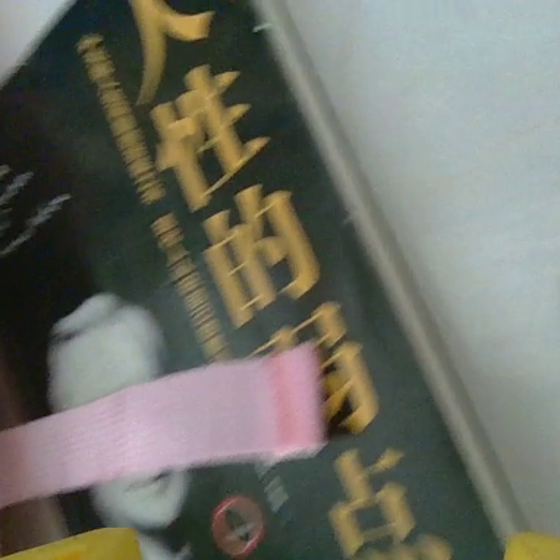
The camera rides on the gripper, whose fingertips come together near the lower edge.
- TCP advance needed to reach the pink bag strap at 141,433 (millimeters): 73
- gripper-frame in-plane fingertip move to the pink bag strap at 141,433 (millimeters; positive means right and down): (-53, 26)
